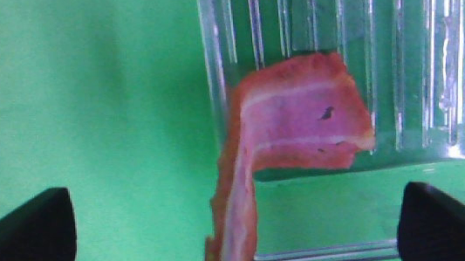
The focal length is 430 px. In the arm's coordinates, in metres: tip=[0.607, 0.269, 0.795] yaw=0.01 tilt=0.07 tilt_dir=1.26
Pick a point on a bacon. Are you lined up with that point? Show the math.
Bacon: at (299, 113)
Going straight down, the gripper lands at: (236, 215)
Gap right in the picture ≈ 0.027 m
Gap up in the picture ≈ 0.011 m
Picture right, in the arm's axes = (cos(yaw), sin(yaw)) = (cos(0.01), sin(0.01)) = (1.000, 0.010)
Picture up, in the arm's axes = (-sin(yaw), cos(yaw)) = (-0.010, 1.000)
Move = gap right × picture right + gap up × picture up = 0.027 × (1.000, 0.010) + 0.011 × (-0.010, 1.000) = (0.027, 0.011) m
Goal = tip + move = (0.607, 0.269) + (0.027, 0.011) = (0.634, 0.280) m
Distance to move = √(0.027² + 0.011²) = 0.029 m
Lined up (within 0.02 m)? 0.029 ≥ 0.02, so no
